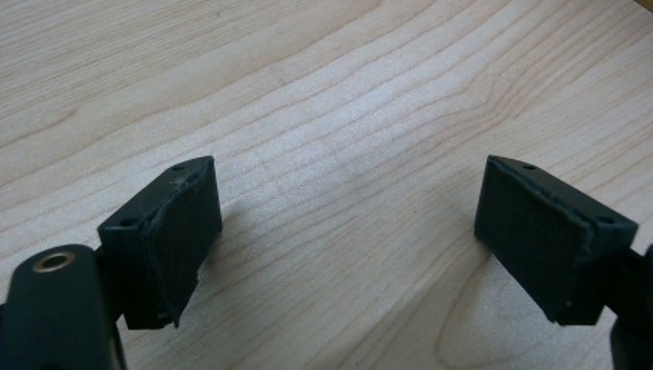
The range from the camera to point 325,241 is 10 cm.
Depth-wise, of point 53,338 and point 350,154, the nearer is point 53,338.
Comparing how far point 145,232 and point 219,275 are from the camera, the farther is point 219,275.
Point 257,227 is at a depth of 10 cm.
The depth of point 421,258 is 10 cm.
